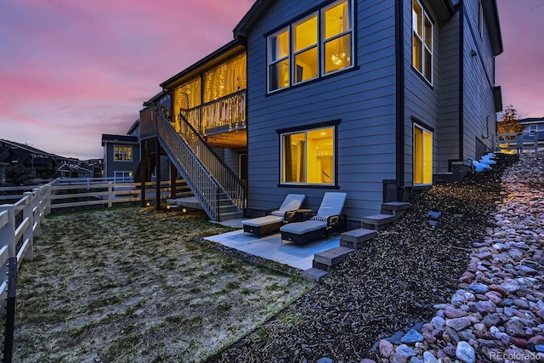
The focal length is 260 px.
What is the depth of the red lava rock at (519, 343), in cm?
195.7
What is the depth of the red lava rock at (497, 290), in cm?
262.8
